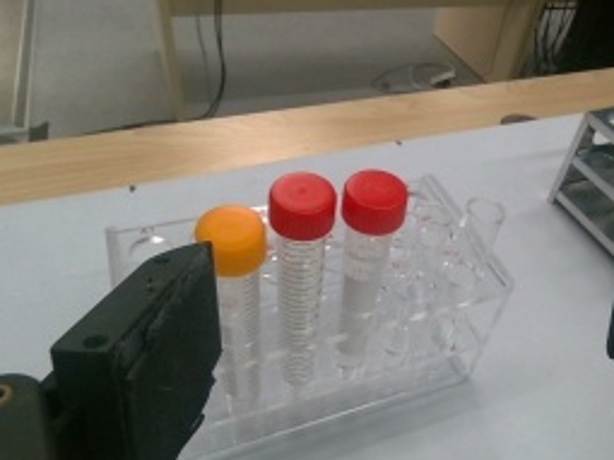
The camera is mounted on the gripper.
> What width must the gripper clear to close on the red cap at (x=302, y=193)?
Best guess: 2 centimeters.
